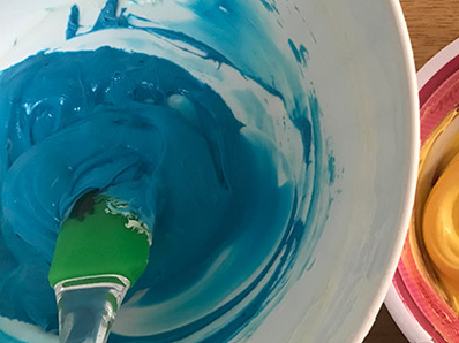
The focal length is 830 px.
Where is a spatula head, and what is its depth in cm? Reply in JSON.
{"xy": [100, 242], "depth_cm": 37.0}
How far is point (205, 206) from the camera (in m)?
0.404
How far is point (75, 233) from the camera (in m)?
0.378
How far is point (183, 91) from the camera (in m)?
0.416
